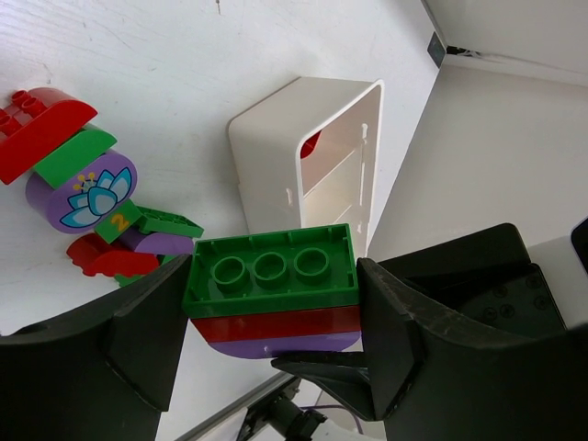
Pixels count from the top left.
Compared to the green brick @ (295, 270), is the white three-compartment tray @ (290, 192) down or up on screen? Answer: up
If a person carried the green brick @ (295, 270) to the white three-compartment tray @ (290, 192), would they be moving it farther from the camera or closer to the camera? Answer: farther
